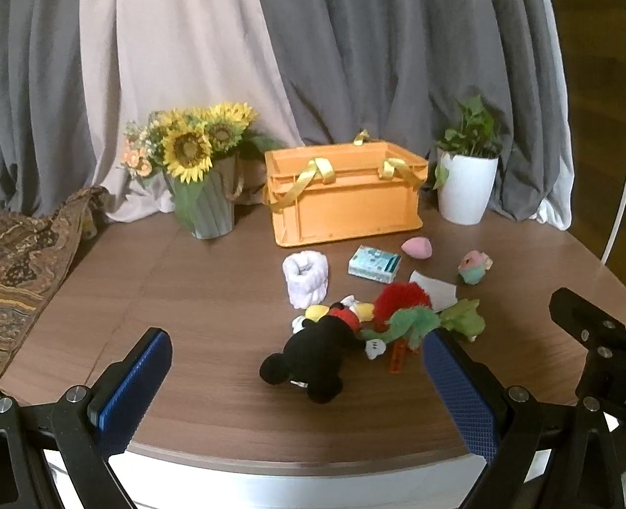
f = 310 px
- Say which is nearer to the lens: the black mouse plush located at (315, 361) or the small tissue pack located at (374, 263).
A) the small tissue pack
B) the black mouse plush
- B) the black mouse plush
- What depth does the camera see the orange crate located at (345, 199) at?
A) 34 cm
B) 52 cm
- B) 52 cm
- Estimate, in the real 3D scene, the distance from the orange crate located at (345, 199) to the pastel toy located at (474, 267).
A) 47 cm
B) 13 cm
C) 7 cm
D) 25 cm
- D) 25 cm
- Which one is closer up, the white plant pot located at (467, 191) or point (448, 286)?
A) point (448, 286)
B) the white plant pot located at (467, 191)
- A) point (448, 286)
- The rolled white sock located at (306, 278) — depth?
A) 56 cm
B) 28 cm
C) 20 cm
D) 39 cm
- D) 39 cm
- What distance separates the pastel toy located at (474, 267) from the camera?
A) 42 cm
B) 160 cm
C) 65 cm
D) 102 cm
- A) 42 cm
